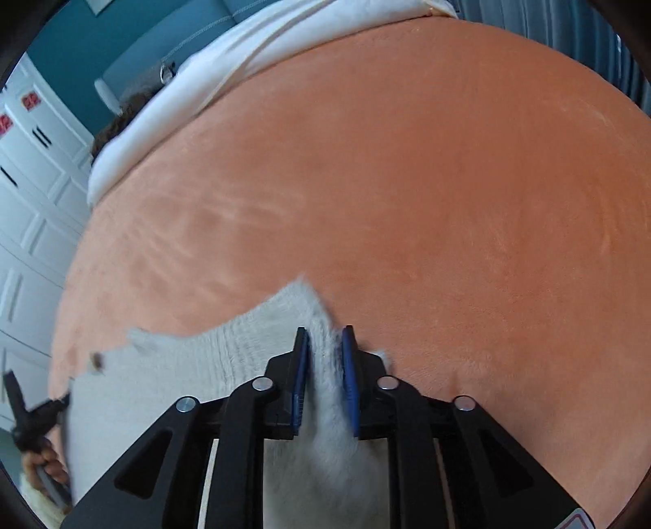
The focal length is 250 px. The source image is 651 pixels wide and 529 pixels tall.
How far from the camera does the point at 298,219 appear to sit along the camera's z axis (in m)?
0.20

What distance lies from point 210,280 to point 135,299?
0.14 meters

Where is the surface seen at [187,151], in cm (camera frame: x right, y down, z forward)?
(-28.0, -24.3, 40.6)

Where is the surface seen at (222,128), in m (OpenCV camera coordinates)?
(-0.199, -0.273, 0.389)

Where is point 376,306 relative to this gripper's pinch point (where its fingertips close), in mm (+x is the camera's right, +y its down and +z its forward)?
(28, -17, 18)

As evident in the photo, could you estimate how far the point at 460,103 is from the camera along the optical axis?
0.21m

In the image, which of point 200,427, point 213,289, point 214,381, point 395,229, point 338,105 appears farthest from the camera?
point 338,105

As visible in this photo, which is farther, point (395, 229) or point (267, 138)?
point (267, 138)

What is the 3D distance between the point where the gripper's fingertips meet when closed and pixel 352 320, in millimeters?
25

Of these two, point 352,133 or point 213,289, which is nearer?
point 213,289

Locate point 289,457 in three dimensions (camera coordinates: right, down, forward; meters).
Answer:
(-0.019, 0.094, 0.102)

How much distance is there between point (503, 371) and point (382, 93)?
33.5cm

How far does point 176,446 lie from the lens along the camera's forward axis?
0.05 m

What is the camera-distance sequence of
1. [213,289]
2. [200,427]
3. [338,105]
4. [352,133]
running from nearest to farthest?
[200,427] < [213,289] < [352,133] < [338,105]

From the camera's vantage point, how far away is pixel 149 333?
188 mm

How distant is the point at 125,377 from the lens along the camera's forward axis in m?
0.18

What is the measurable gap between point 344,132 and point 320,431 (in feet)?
0.88

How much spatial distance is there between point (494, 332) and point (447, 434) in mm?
78

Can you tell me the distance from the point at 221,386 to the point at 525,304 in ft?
0.63

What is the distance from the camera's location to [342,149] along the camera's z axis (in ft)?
0.75

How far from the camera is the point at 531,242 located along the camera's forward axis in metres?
0.13

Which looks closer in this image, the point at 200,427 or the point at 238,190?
the point at 200,427

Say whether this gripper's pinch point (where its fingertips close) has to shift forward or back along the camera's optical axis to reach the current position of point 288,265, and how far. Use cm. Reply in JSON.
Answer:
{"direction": "forward", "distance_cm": 5.4}

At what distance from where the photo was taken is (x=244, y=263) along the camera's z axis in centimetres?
20.0

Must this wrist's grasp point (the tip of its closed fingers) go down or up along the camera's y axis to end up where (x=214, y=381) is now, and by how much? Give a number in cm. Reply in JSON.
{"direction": "down", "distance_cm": 3.4}

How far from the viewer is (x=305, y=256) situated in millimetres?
182

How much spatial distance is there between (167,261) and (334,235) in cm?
20.1
